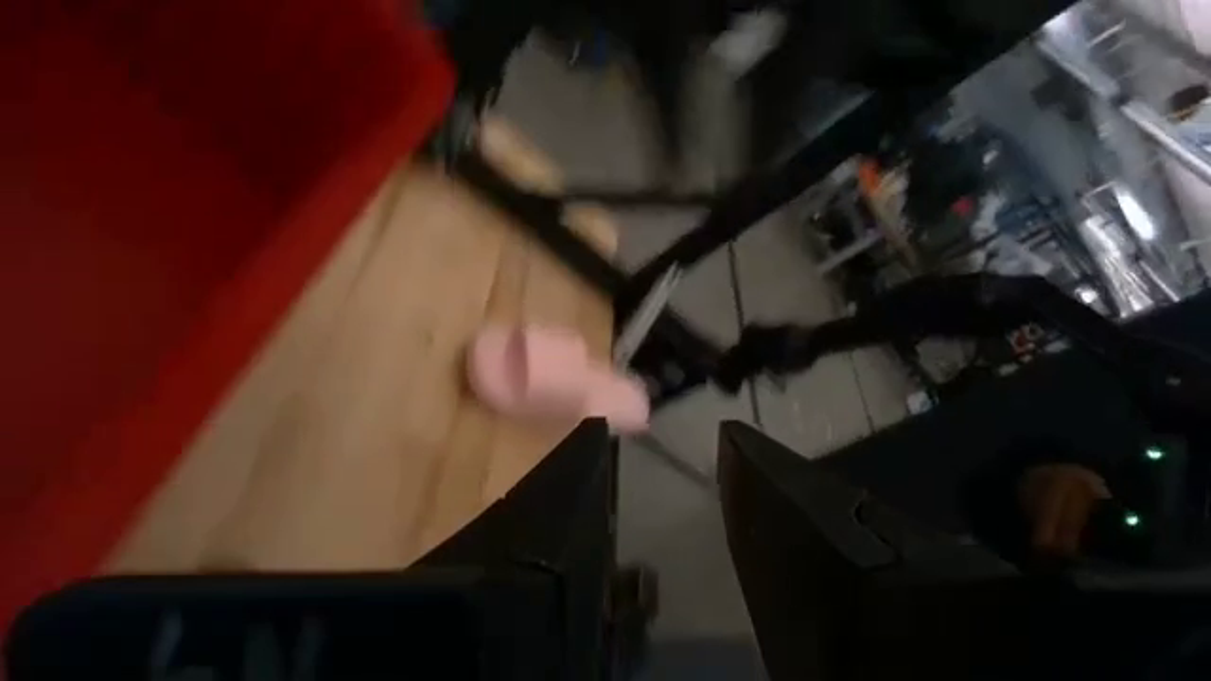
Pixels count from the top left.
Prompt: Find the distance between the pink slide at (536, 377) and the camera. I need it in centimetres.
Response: Looks like 60.6 cm.

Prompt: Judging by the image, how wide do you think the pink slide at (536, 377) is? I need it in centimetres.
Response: About 9.7 cm across.

